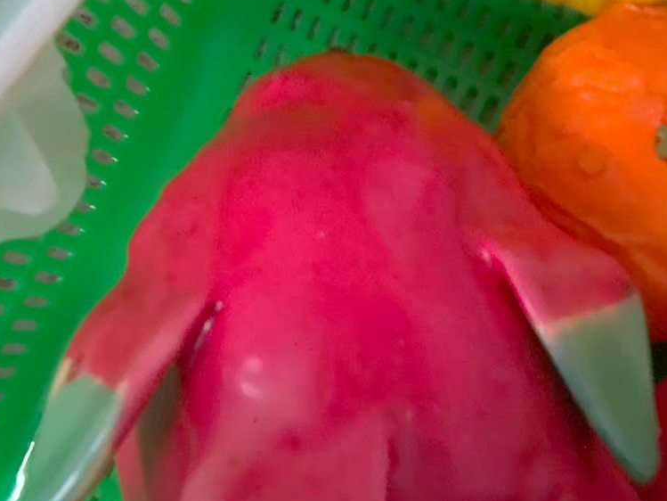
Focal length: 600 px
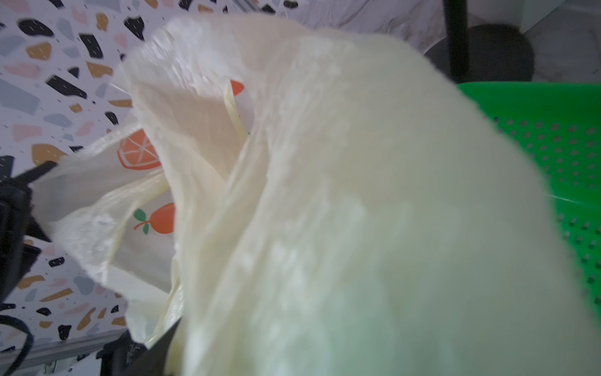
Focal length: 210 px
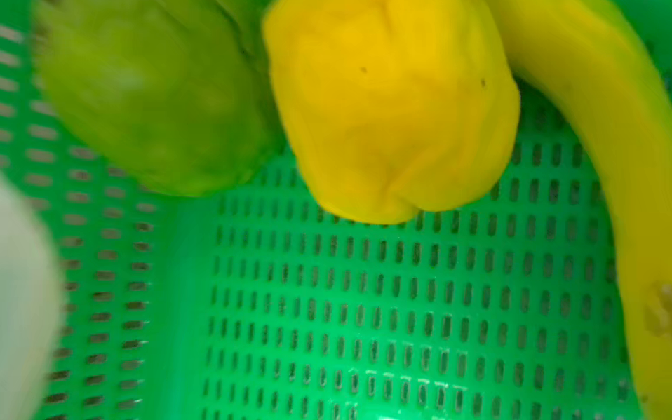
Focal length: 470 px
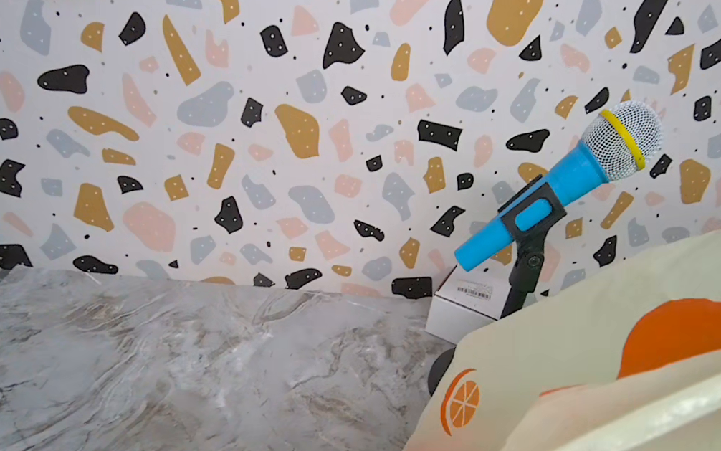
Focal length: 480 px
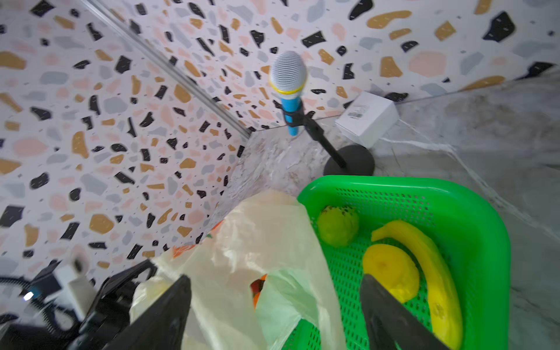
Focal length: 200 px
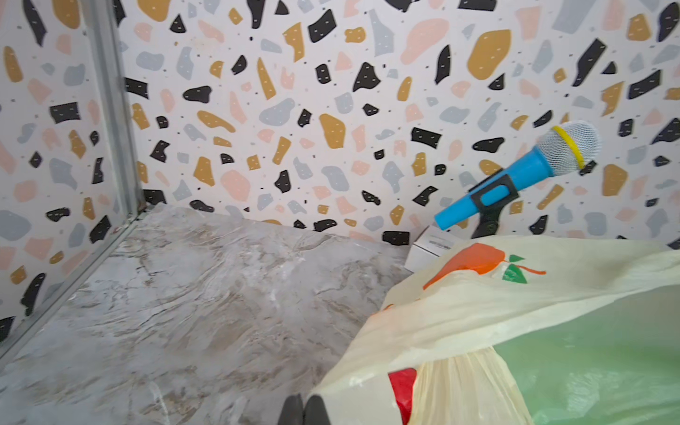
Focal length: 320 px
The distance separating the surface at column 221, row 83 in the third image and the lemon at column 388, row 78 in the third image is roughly 3 inches.
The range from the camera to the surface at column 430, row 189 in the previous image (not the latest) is 9 inches.
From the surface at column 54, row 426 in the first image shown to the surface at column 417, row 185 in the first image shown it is 2 inches.
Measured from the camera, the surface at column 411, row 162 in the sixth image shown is 23 inches away.
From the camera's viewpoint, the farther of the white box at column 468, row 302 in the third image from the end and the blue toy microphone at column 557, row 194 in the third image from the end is the white box.
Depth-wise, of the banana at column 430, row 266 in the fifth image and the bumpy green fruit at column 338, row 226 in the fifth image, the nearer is the banana.
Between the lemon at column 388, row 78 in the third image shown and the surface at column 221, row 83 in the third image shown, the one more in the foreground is the lemon at column 388, row 78 in the third image shown.
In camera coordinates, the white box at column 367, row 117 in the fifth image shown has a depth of 16 inches.
